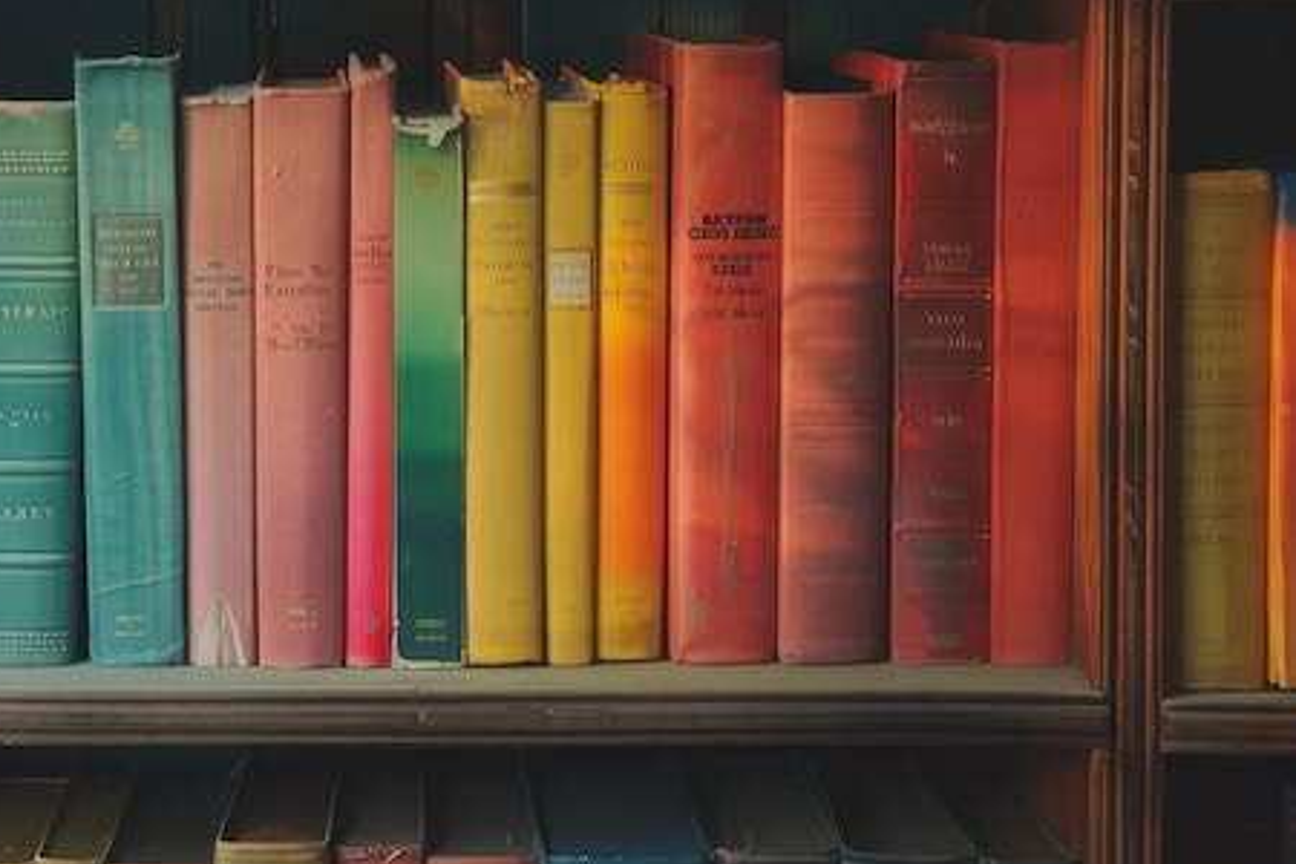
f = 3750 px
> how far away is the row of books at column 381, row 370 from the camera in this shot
1.35 meters.
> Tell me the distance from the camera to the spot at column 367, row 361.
1.35 meters.
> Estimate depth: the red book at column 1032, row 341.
1.35 meters.
